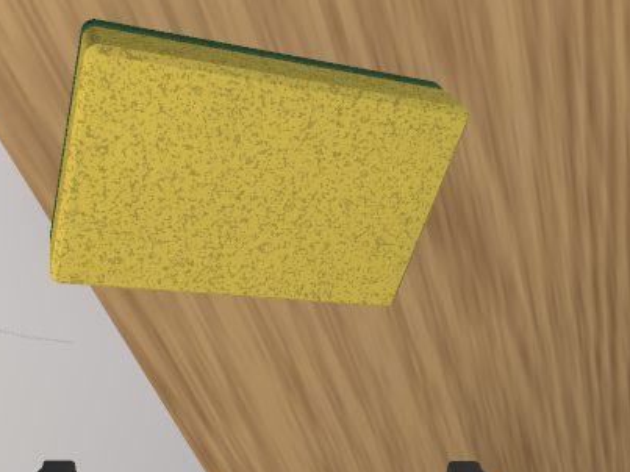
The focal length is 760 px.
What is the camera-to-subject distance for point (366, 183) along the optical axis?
0.763 feet

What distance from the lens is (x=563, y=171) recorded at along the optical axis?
0.936 ft

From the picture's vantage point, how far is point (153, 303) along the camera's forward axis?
264 millimetres

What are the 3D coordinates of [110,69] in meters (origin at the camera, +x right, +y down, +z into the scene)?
(-0.052, -0.042, 0.190)

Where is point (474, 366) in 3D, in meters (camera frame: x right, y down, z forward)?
(0.067, 0.055, 0.329)

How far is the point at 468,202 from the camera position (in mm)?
280

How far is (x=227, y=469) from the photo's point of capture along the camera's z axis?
0.320m

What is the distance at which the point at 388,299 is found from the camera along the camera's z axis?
0.856ft

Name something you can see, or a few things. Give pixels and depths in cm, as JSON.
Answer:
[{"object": "sponge", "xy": [244, 171], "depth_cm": 21.8}]

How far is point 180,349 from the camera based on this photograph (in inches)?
10.94

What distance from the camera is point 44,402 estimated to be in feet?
0.897
